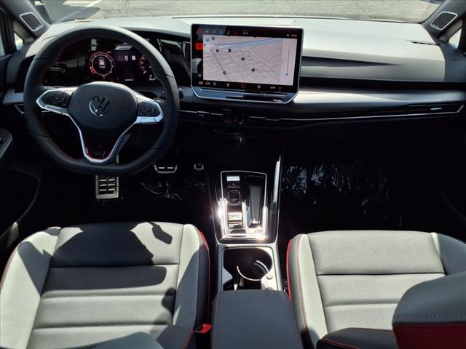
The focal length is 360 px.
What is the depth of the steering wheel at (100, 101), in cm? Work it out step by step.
Edge pixels: (23, 100), (179, 100)
True size ≈ 38.5 cm
Size in pixels = 179 - 23 = 156 px
Distance from the camera = focal length · true size / size in pixels = 360 · 38.5 / 156 = 88.8 cm
